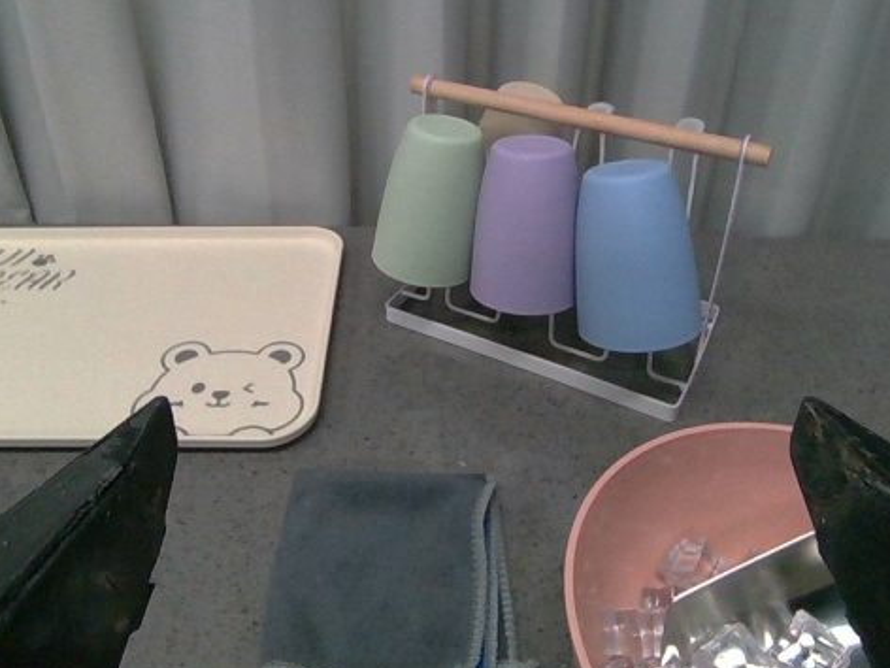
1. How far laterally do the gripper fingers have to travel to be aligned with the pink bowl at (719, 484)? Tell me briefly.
Just about 5.5 inches to the right.
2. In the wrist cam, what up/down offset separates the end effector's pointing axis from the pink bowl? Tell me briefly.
A correction of 8.1 inches down.
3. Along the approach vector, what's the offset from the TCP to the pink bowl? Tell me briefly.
Around 7.0 inches forward.
